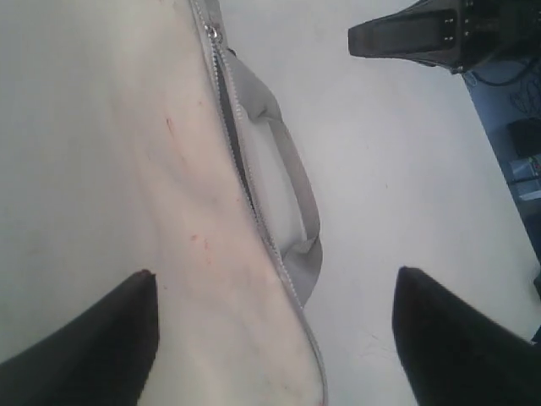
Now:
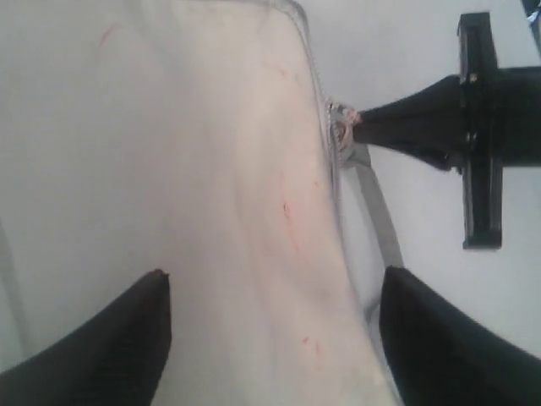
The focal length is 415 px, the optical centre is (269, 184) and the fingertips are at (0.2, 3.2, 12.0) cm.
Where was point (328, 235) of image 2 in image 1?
[217, 147]
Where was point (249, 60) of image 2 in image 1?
out of view
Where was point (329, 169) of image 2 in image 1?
[214, 90]
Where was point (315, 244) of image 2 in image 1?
[204, 154]
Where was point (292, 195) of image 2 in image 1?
[175, 112]
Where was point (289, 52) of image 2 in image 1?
out of view
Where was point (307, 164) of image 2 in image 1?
[190, 86]
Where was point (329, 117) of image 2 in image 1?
[212, 45]
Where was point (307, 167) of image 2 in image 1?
[190, 89]
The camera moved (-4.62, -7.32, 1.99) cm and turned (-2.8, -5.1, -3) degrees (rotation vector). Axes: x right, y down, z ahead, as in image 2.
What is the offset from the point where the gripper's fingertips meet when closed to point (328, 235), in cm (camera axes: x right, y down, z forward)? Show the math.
Match in image 1: (217, 147)
Lens distortion: small
Corrected for the turn = (217, 147) rotated by (2.8, 5.1, 3) degrees = (257, 125)
Shift in y = 125 - 235 = -110 px
Pixels from centre = 125 - 184 = -59 px
Depth = (focal length · move down - pixels from centre · move ahead) / shift = (415 · (-7.32) - (-59) · 1.99) / (-110) = (-3037.8 - (-117.41)) / (-110) = -2920.39 / (-110) = 26.5 cm
Right of the camera = (x - centre x) · depth / focal length = (328 - 269) · 26.5 / 415 = 3.8 cm
Down from the camera = (y - centre y) · depth / focal length = (235 - 184) · 26.5 / 415 = 3.3 cm
Offset = (right, down, depth) - fingertips = (3.8, 3.3, 26.5) - (0.2, 3.2, 12.0) = (3.6, 0.1, 14.5) cm
Between the fingers? no
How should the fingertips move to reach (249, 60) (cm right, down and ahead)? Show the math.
Match in image 1: out of view, so can't triangulate
Depth by eye ≈ 25.2 cm
Right of the camera = (x - centre x) · depth / focal length = (249 - 269) · 25.2 / 415 = -1.2 cm
Down from the camera = (y - centre y) · depth / focal length = (60 - 184) · 25.2 / 415 = -7.5 cm
Offset = (right, down, depth) - fingertips = (-1.2, -7.5, 25.2) - (0.2, 3.2, 12.0) = (-1.4, -10.7, 13.2) cm
Between the fingers? no
